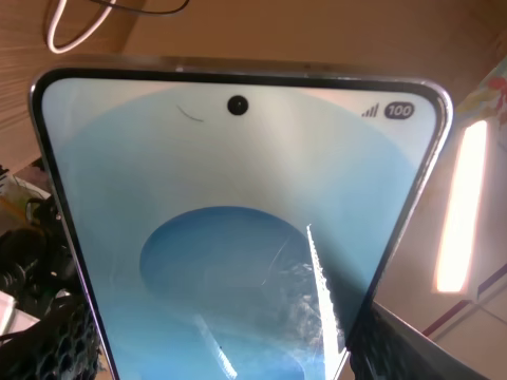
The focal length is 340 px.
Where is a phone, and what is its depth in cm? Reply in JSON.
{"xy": [239, 178], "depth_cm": 6.6}
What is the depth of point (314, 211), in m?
0.070
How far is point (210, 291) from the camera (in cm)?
8.2
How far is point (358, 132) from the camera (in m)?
0.061
